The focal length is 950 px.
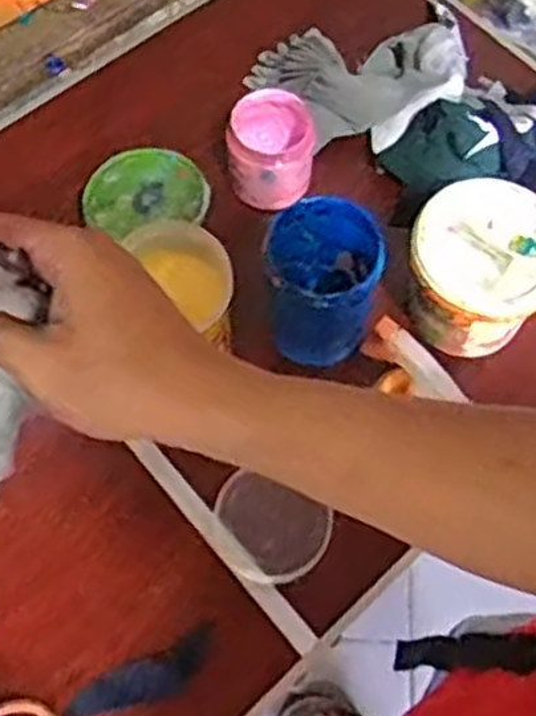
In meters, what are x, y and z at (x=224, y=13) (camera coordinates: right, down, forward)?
(-0.052, -0.404, 1.073)

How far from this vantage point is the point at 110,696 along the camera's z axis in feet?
2.57

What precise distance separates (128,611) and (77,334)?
1.566 ft

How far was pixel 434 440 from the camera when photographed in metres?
0.42

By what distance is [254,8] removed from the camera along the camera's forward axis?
107.7 centimetres

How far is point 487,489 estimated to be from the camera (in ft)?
1.39

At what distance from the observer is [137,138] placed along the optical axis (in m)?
1.05

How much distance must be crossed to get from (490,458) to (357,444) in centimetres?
5.8

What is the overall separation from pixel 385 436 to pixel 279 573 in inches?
16.29

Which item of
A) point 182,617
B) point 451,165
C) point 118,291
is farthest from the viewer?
point 451,165

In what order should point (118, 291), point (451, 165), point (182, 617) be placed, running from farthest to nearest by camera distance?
point (451, 165)
point (182, 617)
point (118, 291)

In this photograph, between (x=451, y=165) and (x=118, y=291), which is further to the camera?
(x=451, y=165)

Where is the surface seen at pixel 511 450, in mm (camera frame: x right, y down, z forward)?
(107, 39, 425)

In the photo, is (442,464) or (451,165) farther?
(451,165)

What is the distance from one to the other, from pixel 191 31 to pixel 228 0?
6.2cm

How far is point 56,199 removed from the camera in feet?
3.28

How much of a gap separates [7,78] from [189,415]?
1.54 meters

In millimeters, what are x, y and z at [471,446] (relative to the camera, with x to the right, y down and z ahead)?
(89, 37, 424)

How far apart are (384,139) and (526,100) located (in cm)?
17.0

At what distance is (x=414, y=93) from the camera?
924 mm

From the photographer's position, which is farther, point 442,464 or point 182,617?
point 182,617

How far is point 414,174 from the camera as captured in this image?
950mm

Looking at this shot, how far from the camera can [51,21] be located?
1.73 metres
